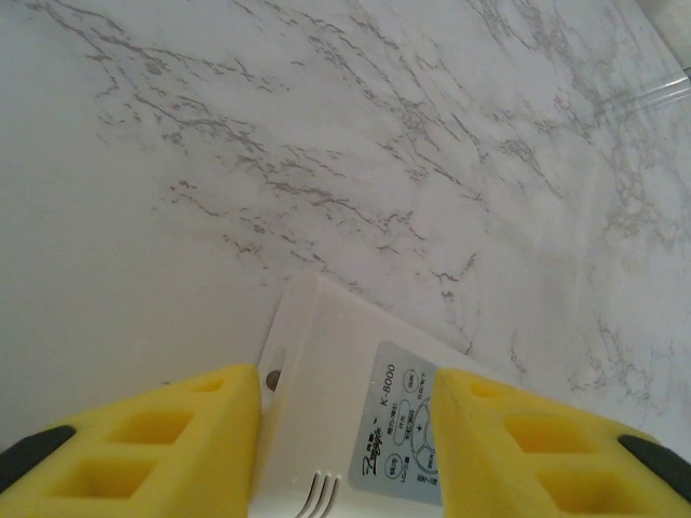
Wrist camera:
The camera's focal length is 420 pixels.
Depth of the spot at pixel (477, 358) from the viewer?
(A) 27.2 centimeters (B) 16.6 centimeters
B
Length of the straight line joining the spot at pixel (165, 391) and the remote control near (319, 352)?
(A) 3.5 centimeters (B) 6.0 centimeters (C) 10.1 centimeters
A
If you measured from the camera, how much farther would the spot at pixel (365, 230) be than the spot at pixel (483, 451)?
(A) 7.5 centimeters (B) 13.5 centimeters
A
So how far is the spot at pixel (483, 451) from the spot at pixel (477, 358)?
(A) 7.6 centimeters (B) 3.7 centimeters (C) 5.3 centimeters (D) 10.9 centimeters
D
what depth is the spot at pixel (193, 147) at
(A) 10.4 centimeters (B) 18.6 centimeters
A
